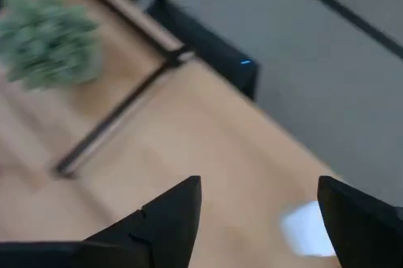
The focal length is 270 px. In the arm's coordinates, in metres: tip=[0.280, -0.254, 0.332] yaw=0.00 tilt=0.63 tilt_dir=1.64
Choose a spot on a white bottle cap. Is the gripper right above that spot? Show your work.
White bottle cap: at (309, 229)
Spot straight below the gripper: (255, 202)
Offset right in the image ≈ 0.058 m
Offset up in the image ≈ -0.027 m
Image right, in the arm's axes = (cos(yaw), sin(yaw)) = (cos(0.00), sin(0.00)) = (1.000, 0.000)
Image up, in the arm's axes = (-sin(yaw), cos(yaw)) = (0.000, 1.000)
Move = offset right × image right + offset up × image up = 0.058 × (1.000, 0.000) + (-0.027) × (0.000, 1.000) = (0.058, -0.027) m
New position = tip + move = (0.280, -0.254) + (0.058, -0.027) = (0.338, -0.281) m
Length of the move = √(0.058² + (-0.027)²) = 0.064 m
Lined up (within 0.02 m)? 0.064 ≥ 0.02, so no
